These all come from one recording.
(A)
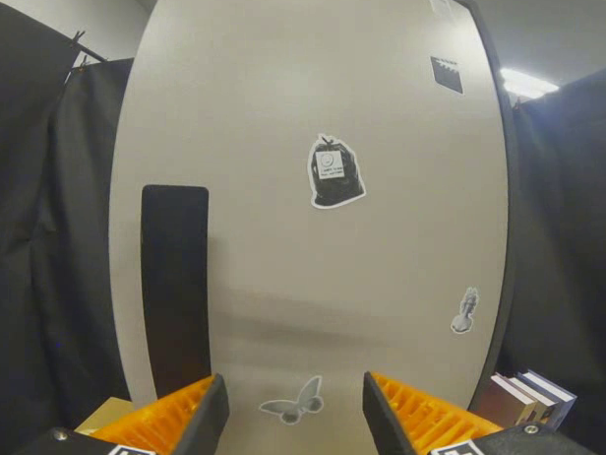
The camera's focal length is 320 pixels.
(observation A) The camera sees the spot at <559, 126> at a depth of 33.8 inches.
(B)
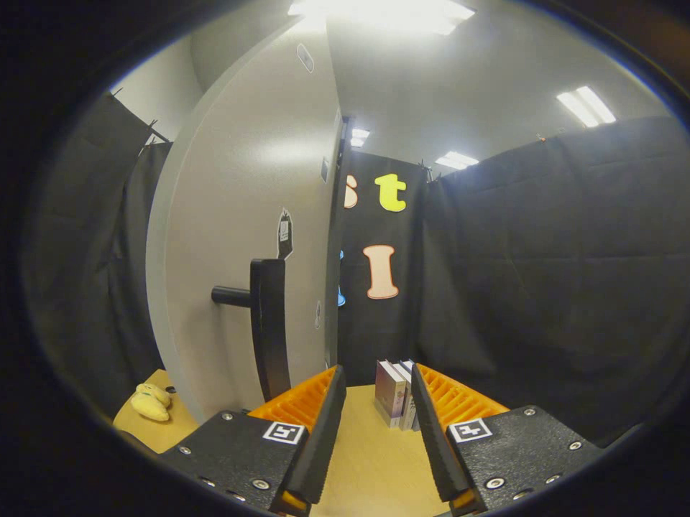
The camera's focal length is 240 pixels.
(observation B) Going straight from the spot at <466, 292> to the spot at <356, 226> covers 27.5 inches.
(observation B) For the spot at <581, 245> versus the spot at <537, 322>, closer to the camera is the spot at <581, 245>.
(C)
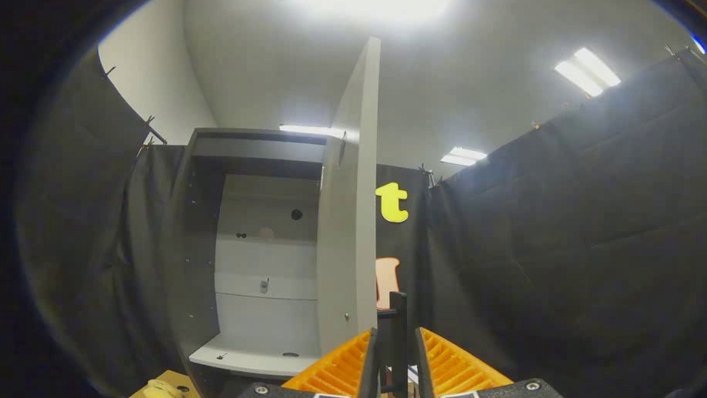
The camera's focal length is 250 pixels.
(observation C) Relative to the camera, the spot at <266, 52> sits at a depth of 62.0 inches.
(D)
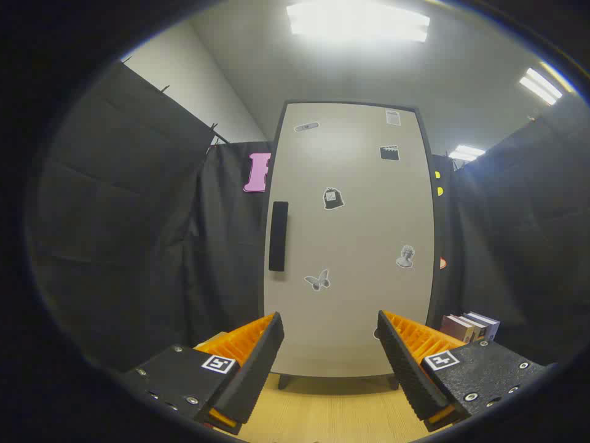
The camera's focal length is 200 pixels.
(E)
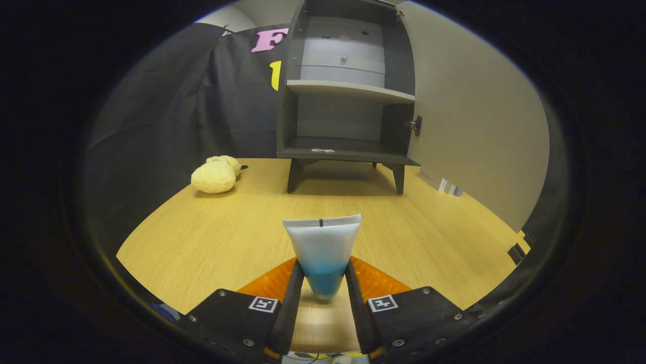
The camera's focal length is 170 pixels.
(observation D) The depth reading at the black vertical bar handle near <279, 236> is 14.9 inches.
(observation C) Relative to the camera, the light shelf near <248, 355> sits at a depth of 19.3 inches.
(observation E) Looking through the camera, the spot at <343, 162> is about 28.1 inches away.
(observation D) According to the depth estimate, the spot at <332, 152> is 16.0 inches from the camera.
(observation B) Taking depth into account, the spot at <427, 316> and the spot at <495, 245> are 22.1 inches apart.
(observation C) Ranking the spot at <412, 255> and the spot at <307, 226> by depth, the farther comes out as the spot at <412, 255>.
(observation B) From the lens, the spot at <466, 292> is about 39.1 inches away.
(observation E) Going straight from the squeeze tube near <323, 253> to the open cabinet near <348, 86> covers 15.0 inches.
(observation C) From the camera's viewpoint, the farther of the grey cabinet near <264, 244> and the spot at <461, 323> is the spot at <461, 323>.
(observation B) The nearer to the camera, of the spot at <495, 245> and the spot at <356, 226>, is the spot at <495, 245>.
